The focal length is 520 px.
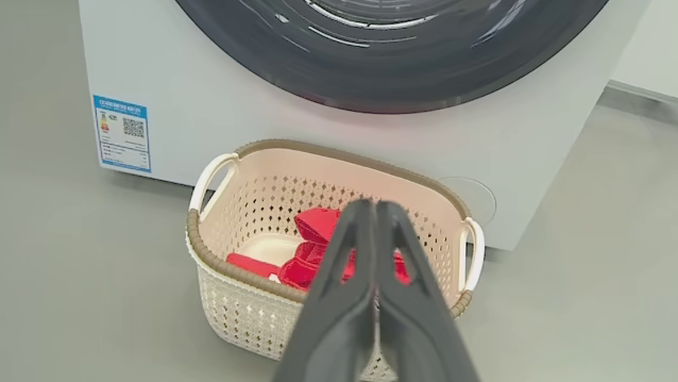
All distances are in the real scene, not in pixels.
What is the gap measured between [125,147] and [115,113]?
49mm

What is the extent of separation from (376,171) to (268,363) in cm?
24.5

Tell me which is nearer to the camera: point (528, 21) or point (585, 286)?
point (528, 21)

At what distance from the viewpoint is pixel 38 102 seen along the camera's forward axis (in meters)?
0.756

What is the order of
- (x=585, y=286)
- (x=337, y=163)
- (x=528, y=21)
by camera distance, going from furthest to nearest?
(x=585, y=286)
(x=337, y=163)
(x=528, y=21)

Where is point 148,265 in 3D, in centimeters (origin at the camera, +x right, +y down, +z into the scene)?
(-21.2, 8.4, 60.4)

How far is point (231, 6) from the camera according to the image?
529 mm

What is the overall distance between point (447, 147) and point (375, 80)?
0.141 m

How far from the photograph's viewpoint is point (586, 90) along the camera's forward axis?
0.565 meters

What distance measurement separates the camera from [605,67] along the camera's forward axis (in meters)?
0.546

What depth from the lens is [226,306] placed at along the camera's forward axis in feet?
1.621

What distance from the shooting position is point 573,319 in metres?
0.770

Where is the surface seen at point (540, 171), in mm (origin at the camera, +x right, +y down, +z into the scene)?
(256, -23, 640)

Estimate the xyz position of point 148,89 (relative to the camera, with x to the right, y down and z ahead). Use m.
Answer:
(-0.231, -0.124, 0.645)

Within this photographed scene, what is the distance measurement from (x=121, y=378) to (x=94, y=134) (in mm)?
371

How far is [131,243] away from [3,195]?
15.7 cm

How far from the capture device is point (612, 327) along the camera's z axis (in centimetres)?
78.5

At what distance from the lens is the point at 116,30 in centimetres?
60.6

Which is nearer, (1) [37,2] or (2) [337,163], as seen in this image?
(2) [337,163]

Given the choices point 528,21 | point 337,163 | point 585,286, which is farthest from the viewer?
point 585,286

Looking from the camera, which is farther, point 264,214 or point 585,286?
point 585,286

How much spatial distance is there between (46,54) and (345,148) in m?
0.546

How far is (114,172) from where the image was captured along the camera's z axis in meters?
0.697
